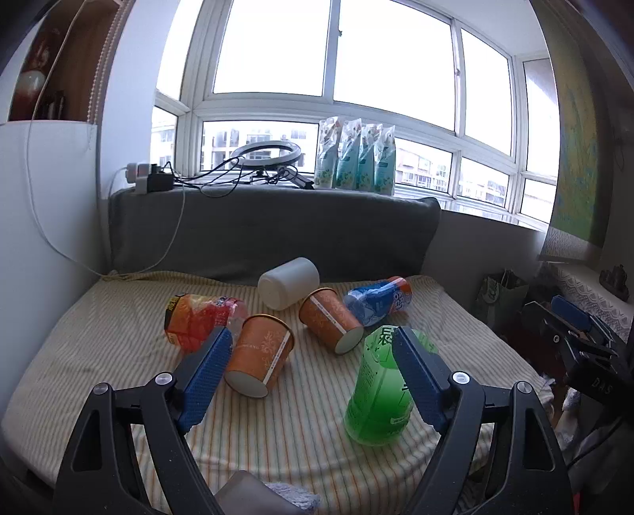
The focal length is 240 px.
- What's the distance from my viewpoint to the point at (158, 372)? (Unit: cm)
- Around 24.9 centimeters.
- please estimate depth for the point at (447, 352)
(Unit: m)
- I'd say 0.322 meters.
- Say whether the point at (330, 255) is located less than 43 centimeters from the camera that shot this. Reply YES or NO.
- NO
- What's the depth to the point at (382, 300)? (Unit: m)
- It's 0.371 meters away.
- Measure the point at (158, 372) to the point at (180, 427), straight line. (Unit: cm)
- It's about 26.8 centimeters.
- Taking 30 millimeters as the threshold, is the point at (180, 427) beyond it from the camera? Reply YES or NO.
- YES
